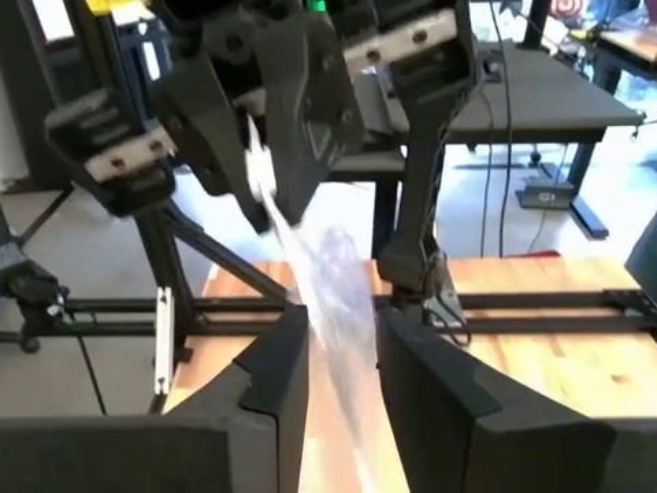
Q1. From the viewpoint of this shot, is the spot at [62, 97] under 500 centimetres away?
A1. yes

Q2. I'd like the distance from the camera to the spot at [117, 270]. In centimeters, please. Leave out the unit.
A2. 197.6

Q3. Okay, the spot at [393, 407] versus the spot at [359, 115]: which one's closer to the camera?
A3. spot at [393, 407]

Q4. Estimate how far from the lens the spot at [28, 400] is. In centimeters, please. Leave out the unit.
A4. 144.6

